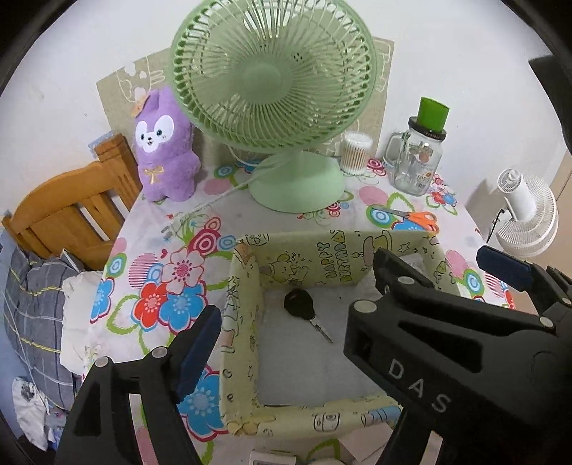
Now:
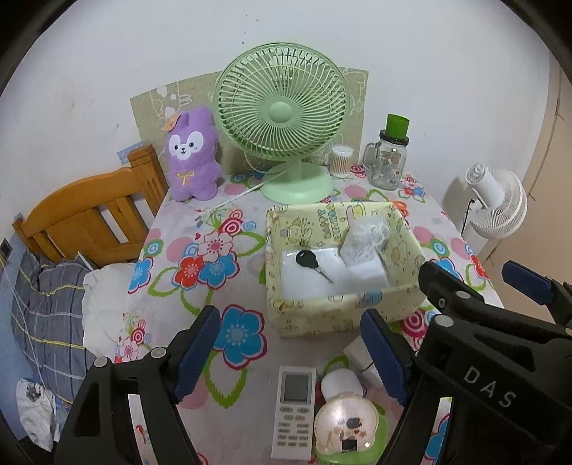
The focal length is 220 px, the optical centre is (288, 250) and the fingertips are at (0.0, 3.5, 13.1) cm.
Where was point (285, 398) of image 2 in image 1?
out of view
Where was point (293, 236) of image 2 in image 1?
[280, 274]
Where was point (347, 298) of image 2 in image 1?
[345, 422]
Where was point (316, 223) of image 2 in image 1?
[315, 260]
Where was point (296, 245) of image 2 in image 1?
[285, 285]
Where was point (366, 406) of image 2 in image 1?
out of view
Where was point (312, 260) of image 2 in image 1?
[306, 306]
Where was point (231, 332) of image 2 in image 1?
[195, 398]
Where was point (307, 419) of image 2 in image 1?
out of view
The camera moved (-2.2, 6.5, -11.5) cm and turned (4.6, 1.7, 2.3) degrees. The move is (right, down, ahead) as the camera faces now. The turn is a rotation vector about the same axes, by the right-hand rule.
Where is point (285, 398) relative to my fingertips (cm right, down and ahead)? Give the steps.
In image 1: out of view, so can't triangulate
Depth by eye ≈ 21.1 cm
Right of the camera ≈ -0.3 cm
Down from the camera ≈ 17.0 cm
Offset = (right, down, depth) − fingertips = (-0.3, 17.0, 21.1) − (0.0, 3.5, 13.1) = (-0.3, 13.5, 8.0) cm
Would closing now pinch that exact spot? no
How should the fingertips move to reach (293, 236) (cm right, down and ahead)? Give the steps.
In image 1: (280, 274)
Lens distortion: small
Without the rotation = (280, 274) rotated by (-4.6, -1.7, -2.3) degrees = (275, 293)
Disparity in y = 293 − 236 = 57 px
Pixels from centre = 293 − 250 = 43 px
Depth = (focal length × move down − pixels from centre × move ahead) / disparity = (220 × 6.5 − 43 × (-11.5)) / 57 = (1430 − (-494.5)) / 57 = 1924.5 / 57 = 33.8 cm
Right of the camera = (x − centre x) × depth / focal length = (293 − 288) × 33.8 / 220 = 0.8 cm
Down from the camera = (y − centre y) × depth / focal length = (236 − 250) × 33.8 / 220 = -2.2 cm
Offset = (right, down, depth) − fingertips = (0.8, -2.2, 33.8) − (0.0, 3.5, 13.1) = (0.8, -5.7, 20.7) cm
Would closing now pinch that exact spot? no
